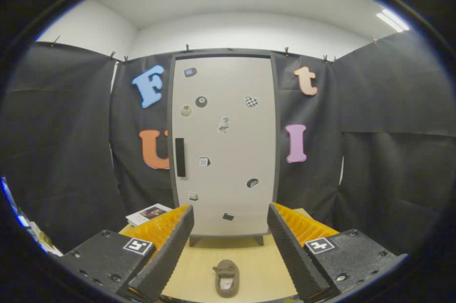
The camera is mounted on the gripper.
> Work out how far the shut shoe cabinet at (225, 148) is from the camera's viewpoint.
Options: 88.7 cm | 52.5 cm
52.5 cm
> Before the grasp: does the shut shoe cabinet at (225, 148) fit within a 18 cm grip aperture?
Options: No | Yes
No
